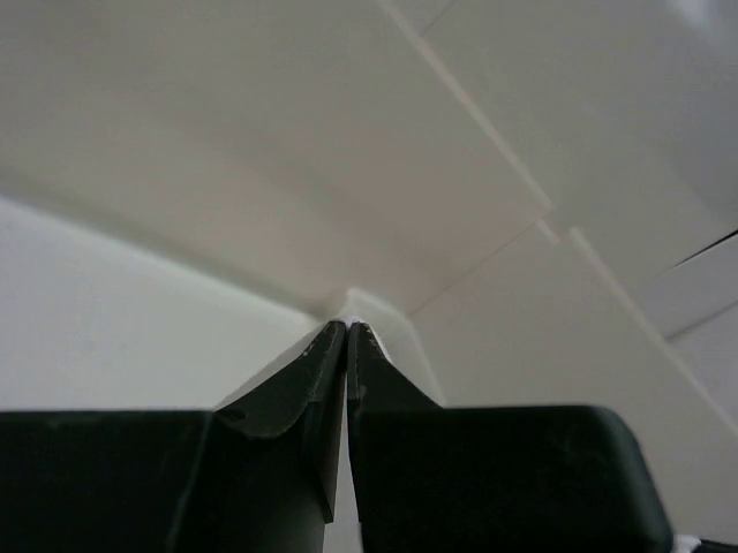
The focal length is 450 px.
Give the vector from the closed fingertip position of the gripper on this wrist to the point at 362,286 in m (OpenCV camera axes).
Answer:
(0.010, -0.009, 0.898)

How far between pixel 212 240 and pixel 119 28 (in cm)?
36.8

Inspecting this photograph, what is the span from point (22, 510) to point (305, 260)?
90.7cm

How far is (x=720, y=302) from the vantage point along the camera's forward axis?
1.15 meters

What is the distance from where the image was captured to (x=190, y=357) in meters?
0.70

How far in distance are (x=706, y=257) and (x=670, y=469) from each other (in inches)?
22.44

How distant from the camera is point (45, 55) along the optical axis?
0.54 m

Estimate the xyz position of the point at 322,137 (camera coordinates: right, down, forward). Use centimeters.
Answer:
(-6.1, -23.4, 72.2)

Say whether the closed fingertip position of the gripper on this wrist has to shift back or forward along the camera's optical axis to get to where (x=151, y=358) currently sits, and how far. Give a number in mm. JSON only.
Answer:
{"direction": "forward", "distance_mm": 495}

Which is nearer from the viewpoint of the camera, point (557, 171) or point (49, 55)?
point (49, 55)

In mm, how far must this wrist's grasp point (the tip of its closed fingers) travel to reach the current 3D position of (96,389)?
535

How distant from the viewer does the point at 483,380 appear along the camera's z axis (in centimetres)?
99.4

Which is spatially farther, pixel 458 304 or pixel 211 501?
pixel 458 304

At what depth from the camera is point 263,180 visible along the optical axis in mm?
753

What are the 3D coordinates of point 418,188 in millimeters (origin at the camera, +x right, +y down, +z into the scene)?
(110, -181, 859)

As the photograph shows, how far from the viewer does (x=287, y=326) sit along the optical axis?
943 mm

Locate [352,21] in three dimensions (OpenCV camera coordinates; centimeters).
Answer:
(-1.1, -35.2, 59.9)

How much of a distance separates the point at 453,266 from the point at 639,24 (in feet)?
1.88

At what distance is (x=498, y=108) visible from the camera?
2.523 feet

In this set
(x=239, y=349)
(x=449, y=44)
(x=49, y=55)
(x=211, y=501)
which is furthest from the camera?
(x=239, y=349)

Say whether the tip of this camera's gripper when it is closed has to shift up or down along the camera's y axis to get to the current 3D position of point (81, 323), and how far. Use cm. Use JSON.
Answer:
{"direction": "down", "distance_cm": 3.7}

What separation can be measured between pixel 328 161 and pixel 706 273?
0.96m

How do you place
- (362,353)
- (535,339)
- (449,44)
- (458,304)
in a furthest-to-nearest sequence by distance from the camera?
(458,304) > (535,339) > (449,44) > (362,353)

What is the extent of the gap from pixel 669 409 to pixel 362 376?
0.85 meters

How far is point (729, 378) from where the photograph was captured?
111.5 centimetres

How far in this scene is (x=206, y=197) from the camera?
0.75m
